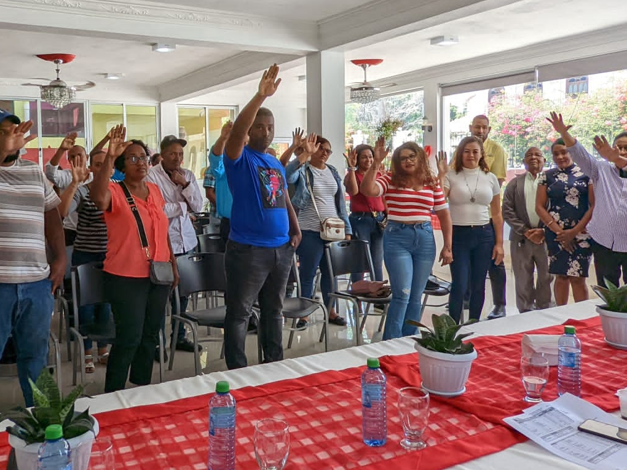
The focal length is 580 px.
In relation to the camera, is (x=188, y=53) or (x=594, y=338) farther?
(x=188, y=53)

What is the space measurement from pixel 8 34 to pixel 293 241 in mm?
4508

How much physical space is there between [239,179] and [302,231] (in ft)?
5.12

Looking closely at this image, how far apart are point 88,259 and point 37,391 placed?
270cm

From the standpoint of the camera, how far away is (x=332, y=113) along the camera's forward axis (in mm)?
5895

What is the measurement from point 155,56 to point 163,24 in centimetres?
238

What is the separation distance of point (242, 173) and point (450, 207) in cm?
198

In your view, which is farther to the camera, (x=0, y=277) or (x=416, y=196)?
(x=416, y=196)

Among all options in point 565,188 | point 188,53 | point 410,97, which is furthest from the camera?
point 410,97

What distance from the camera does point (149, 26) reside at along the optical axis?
15.7 feet

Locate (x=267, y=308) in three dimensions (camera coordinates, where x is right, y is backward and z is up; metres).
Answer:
(-0.26, -3.10, -0.39)

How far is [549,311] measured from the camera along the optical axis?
100 inches

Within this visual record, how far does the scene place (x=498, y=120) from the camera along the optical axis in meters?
8.37

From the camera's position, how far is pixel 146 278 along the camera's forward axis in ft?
9.38

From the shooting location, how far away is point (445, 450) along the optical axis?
1336 millimetres

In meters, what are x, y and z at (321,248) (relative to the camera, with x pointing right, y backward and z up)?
(0.04, -4.41, -0.09)

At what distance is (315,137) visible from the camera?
412 cm

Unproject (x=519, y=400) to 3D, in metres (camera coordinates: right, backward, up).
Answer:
(0.53, -1.60, -0.43)

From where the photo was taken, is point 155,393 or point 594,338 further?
point 594,338

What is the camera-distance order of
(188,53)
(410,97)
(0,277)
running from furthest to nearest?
(410,97), (188,53), (0,277)

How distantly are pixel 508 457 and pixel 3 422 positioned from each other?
3.85 feet

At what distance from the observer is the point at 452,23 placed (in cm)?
597

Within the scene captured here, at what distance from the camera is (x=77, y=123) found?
9717 millimetres
